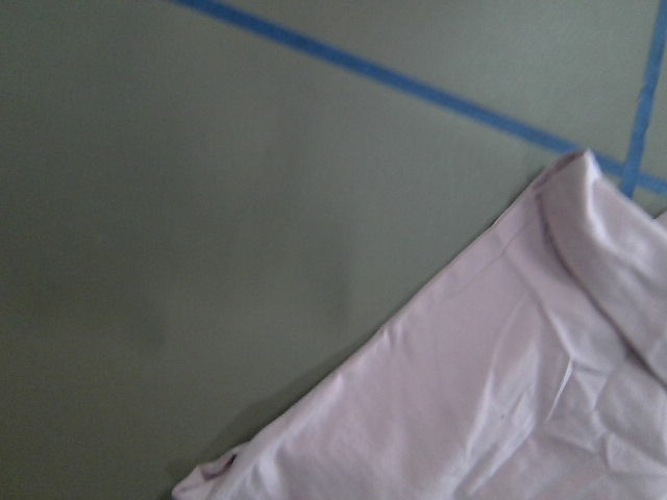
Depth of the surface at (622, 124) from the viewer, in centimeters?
27.9 cm.
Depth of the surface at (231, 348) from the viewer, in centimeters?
23.8 cm.
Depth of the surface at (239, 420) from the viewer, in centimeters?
23.5 cm.
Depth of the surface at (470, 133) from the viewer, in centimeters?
26.5 cm.
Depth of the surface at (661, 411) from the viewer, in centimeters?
26.6 cm.
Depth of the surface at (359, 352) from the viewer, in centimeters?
24.4 cm.
